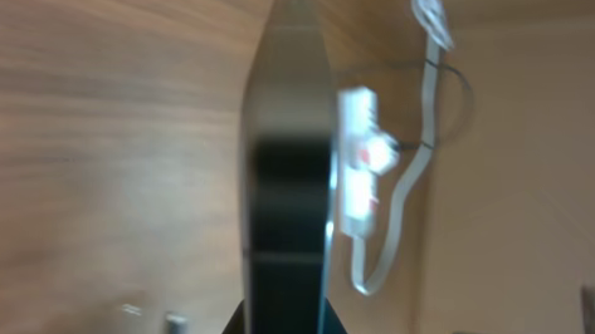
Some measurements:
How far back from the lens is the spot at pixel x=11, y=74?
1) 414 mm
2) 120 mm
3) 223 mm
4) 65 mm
3)
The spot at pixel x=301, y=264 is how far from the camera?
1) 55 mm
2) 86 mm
1)
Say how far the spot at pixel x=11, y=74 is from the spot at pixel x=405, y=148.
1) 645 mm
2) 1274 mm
1)
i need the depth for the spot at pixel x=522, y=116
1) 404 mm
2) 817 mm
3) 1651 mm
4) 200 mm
2)
